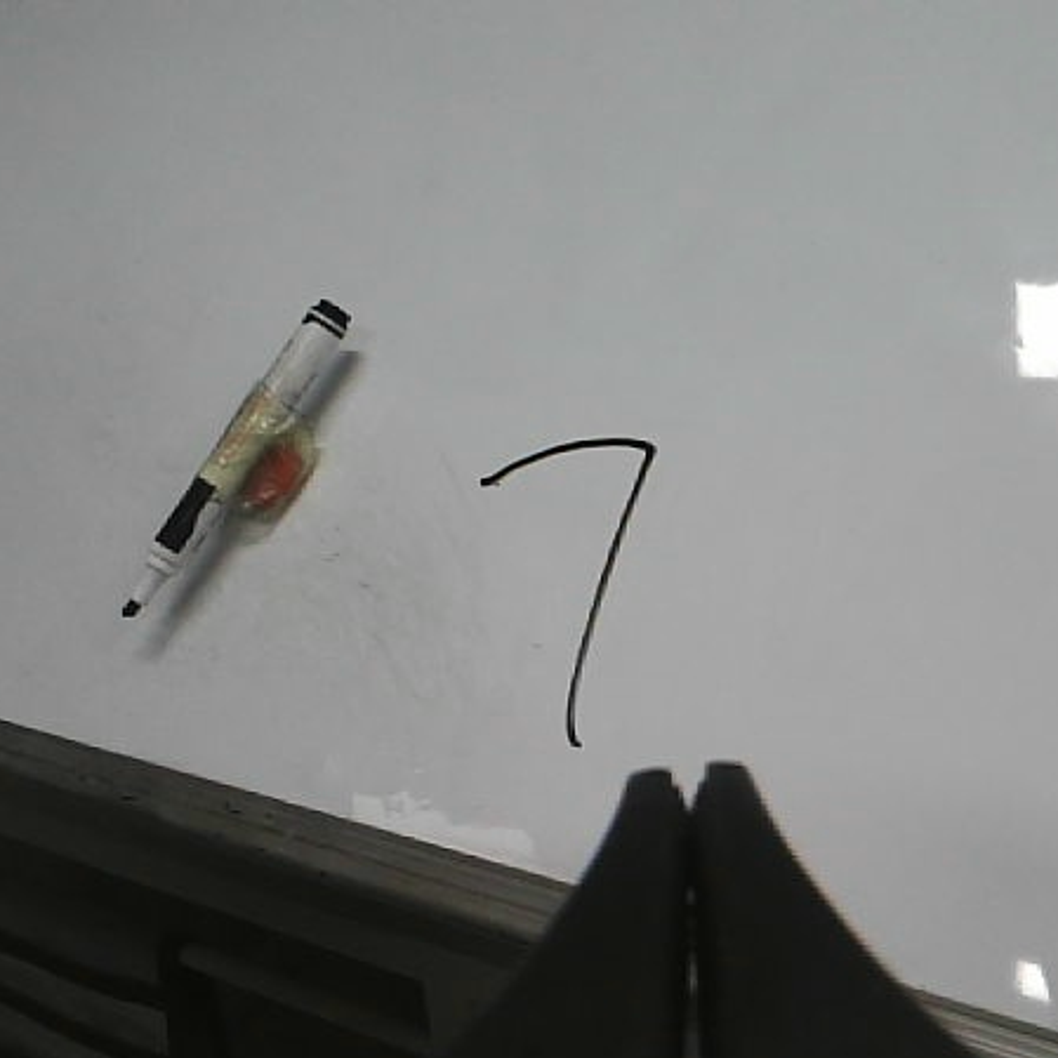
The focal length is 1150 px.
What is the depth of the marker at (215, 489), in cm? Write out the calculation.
Physical size ≈ 13.7 cm
Endpoints: (125, 617), (342, 311)
Apparent size = √((342 − 125)² + (617 − 311)²) = 375 px
Distance = focal length × physical size ÷ apparent size = 1150 × 13.7 ÷ 375 = 42.0 cm
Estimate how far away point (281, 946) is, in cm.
48.5
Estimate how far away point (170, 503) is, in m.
0.458
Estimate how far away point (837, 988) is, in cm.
7.4
